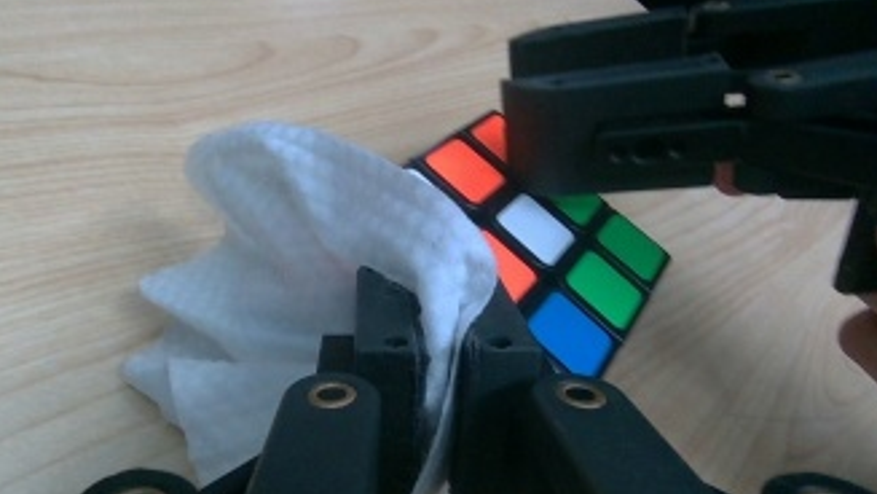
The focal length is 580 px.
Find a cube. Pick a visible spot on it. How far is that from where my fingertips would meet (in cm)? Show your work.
Where the fingertips would meet: pixel (416, 324), depth ≈ 11.4 cm
Cube: pixel (561, 248), depth ≈ 12.3 cm
Ahead = object depth - fingertip depth = 12.3 - 11.4 = 0.9 cm
Right of the fingertips ≈ 3.1 cm
Down from the fingertips ≈ -1.5 cm
Straight-line distance = sqrt(ahead^2 + right^2 + down^2) = sqrt(0.9^2 + 3.1^2 + (-1.5)^2) = 3.6 cm
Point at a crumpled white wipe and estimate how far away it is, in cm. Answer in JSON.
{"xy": [312, 232], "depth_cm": 9.8}
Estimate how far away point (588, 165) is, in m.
0.12
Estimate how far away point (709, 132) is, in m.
0.10
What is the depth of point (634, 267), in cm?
12.6
